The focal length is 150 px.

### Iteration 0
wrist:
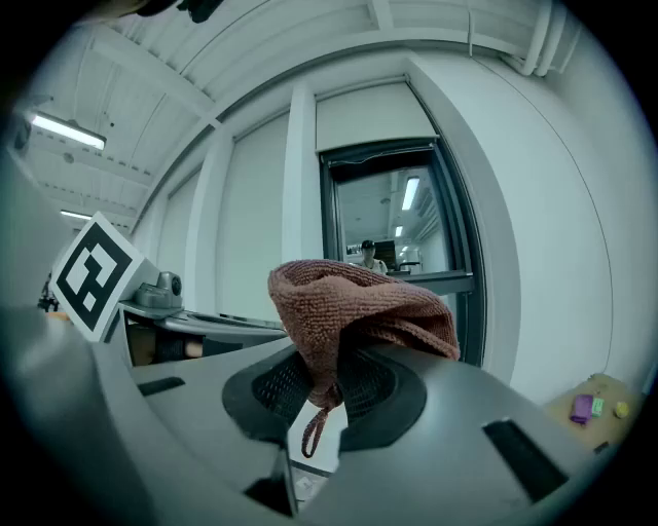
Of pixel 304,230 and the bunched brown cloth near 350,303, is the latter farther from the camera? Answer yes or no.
no

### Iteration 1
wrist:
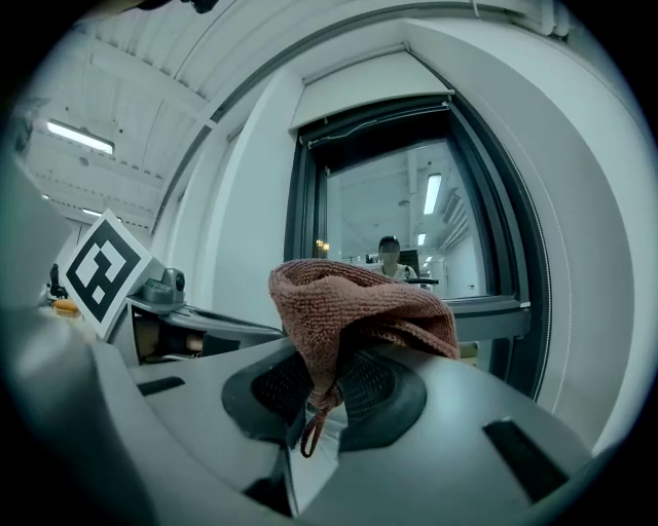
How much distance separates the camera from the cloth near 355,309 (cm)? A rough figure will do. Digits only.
7
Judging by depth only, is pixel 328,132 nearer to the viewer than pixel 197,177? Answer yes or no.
yes
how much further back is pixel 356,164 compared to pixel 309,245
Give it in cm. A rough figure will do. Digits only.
19
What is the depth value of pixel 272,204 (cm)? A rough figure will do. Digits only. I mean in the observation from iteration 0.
89
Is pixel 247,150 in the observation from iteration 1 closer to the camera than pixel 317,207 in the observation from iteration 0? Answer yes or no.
yes

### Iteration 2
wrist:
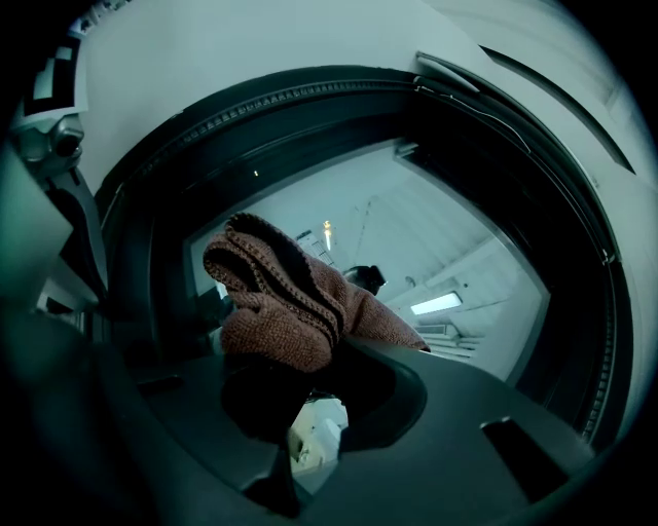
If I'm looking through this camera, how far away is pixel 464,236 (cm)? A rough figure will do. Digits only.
133
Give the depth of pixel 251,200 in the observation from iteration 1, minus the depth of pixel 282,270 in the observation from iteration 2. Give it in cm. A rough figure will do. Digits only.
34

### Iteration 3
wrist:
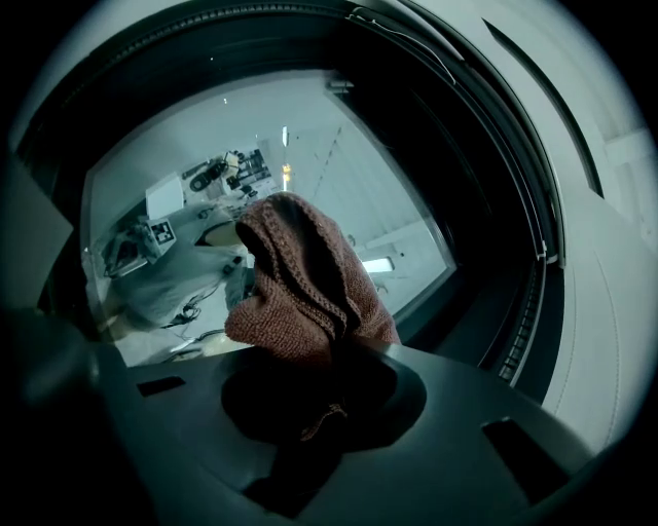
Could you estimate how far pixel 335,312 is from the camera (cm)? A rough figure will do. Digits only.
8
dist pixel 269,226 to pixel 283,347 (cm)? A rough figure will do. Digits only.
6
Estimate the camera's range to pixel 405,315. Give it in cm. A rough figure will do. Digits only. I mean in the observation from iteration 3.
24
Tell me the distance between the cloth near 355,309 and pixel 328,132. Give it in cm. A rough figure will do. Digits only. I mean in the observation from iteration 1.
80
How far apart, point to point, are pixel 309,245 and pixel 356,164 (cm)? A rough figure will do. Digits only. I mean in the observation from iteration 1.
57
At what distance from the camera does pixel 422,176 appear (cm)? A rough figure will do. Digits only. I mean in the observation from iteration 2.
47
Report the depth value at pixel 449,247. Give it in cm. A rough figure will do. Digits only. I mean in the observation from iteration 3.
31
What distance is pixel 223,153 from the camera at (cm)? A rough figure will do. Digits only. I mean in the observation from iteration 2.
22
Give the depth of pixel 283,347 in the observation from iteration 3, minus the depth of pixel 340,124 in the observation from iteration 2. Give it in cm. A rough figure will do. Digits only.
-23
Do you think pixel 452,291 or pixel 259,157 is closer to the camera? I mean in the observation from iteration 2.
pixel 259,157
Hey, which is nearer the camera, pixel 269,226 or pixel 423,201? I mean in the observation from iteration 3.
pixel 269,226
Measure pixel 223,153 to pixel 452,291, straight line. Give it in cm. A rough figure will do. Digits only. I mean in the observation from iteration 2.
212
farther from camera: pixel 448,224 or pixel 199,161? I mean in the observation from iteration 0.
pixel 199,161
